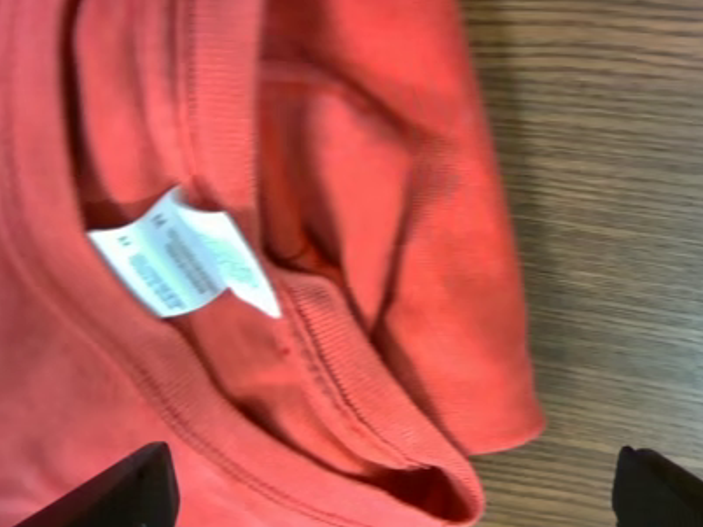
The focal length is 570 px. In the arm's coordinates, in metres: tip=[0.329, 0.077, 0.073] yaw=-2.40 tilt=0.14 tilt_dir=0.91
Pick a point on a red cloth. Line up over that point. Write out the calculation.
Red cloth: pixel (81, 81)
Going straight down, the gripper lands at: (440, 298)
Error right in the picture ≈ -0.078 m
Error up in the picture ≈ 0.055 m
Picture right, in the arm's axes = (cos(yaw), sin(yaw)) = (cos(-2.40), sin(-2.40)) = (-0.737, -0.675)
Picture up, in the arm's axes = (-sin(yaw), cos(yaw)) = (0.675, -0.737)
Move = error right * picture right + error up * picture up = -0.078 * (-0.737, -0.675) + 0.055 * (0.675, -0.737) = (0.095, 0.012) m
Goal = tip + move = (0.329, 0.077) + (0.095, 0.012) = (0.424, 0.089) m
Length of the move = sqrt(0.095^2 + 0.012^2) = 0.096 m
Lined up before the move (within 0.02 m)? 0.096 >= 0.02, so no
